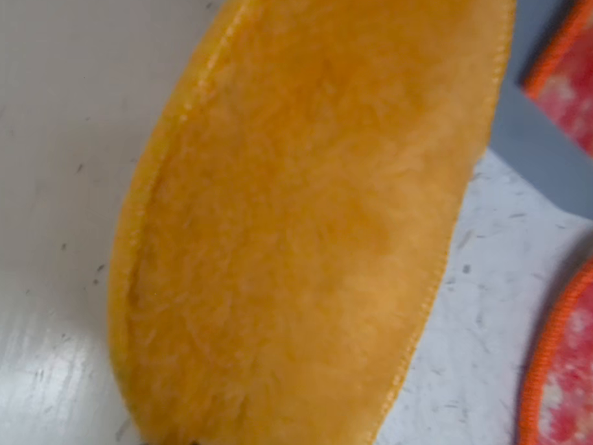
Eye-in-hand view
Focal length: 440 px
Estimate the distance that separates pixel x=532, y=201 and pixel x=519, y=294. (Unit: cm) 3.8 cm
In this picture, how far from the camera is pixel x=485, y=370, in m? 0.224 m
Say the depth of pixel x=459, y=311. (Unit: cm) 20.9 cm
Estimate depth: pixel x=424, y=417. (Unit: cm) 21.1 cm
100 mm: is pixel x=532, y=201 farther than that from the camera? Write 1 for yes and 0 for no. 1
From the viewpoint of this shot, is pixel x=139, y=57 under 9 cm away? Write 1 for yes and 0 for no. 0
